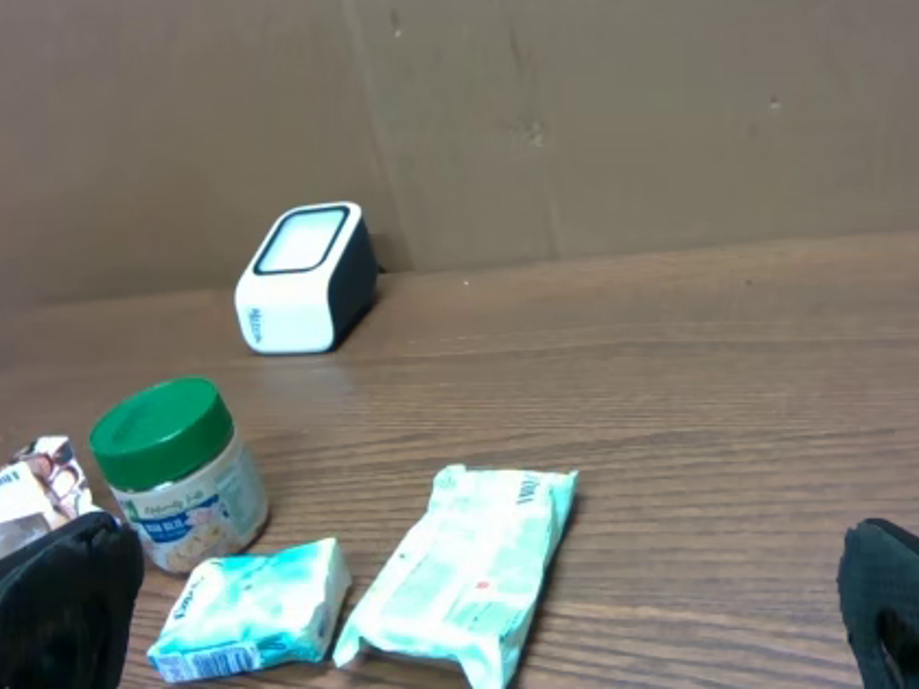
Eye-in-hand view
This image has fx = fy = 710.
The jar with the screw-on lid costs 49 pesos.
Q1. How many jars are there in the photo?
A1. One jar

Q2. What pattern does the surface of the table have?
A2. Wood grain

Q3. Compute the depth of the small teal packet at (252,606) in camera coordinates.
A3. Roughly 304 mm from the viewpoint.

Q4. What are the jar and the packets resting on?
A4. A brown wooden surface

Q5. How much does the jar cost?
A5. The jar costs 49 pesos.

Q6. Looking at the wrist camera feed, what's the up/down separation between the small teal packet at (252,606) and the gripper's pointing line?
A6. Go 178 mm down.

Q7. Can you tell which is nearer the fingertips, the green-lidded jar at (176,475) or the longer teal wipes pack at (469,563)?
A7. Closer one's the longer teal wipes pack.

